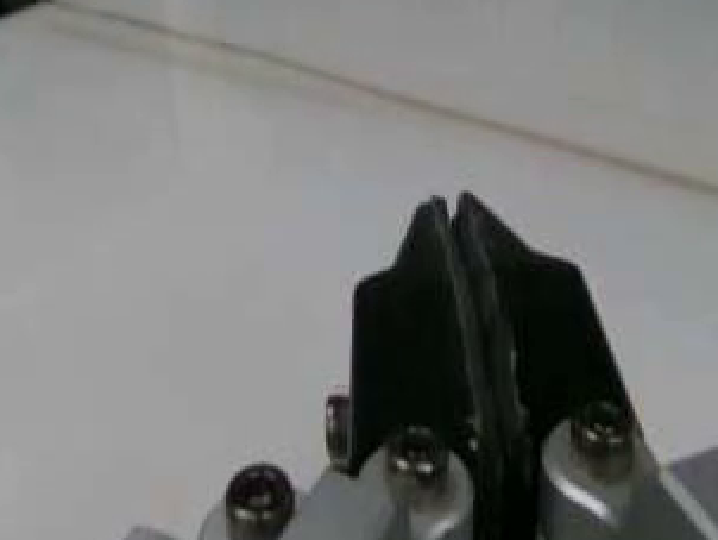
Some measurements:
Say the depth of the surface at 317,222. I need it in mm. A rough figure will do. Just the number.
372

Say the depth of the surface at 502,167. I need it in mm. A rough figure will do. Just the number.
394

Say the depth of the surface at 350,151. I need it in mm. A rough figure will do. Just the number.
422

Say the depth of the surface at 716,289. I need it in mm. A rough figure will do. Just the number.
313

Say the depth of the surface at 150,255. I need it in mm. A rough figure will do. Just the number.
365

